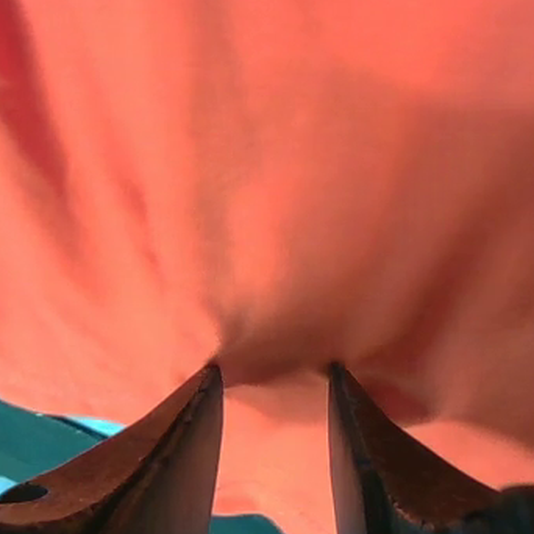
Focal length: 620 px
Fingertips to the orange t-shirt at (x=464, y=166), what's the distance? Answer in a sentence.
The fingertips are 7.4 centimetres from the orange t-shirt at (x=464, y=166).
